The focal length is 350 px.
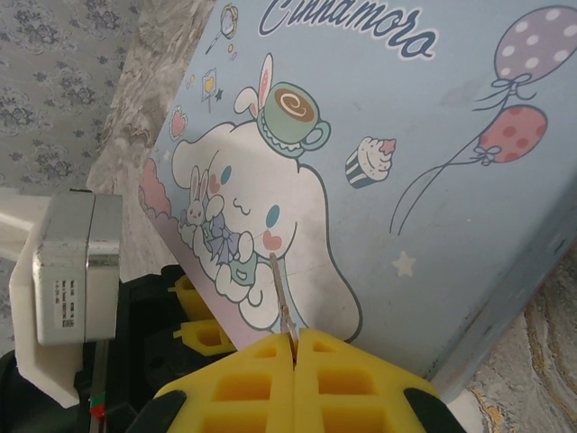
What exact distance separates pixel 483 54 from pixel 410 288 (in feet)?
0.20

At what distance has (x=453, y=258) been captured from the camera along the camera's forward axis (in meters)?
0.08

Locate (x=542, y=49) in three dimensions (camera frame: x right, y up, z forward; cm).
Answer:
(5.7, 3.8, 7.8)

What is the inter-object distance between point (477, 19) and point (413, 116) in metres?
0.03

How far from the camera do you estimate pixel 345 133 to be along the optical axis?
4.27 inches

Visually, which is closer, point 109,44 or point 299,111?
point 299,111

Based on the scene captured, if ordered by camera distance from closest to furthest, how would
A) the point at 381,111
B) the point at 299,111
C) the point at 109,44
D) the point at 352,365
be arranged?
the point at 352,365 → the point at 381,111 → the point at 299,111 → the point at 109,44

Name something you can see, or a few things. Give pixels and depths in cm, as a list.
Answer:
- key [279, 293]: 11.1 cm

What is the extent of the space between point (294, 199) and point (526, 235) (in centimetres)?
6.6

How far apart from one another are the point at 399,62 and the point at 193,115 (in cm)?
10.4

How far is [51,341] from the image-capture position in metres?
0.11

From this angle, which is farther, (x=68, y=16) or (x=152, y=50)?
(x=68, y=16)

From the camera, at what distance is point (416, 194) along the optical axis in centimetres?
9.1

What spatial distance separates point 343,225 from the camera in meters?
0.10

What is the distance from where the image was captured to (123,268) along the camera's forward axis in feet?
1.21

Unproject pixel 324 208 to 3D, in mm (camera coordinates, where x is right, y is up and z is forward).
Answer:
(11, 2, 109)

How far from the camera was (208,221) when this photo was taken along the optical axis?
0.481 ft

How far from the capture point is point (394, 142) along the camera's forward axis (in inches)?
3.82
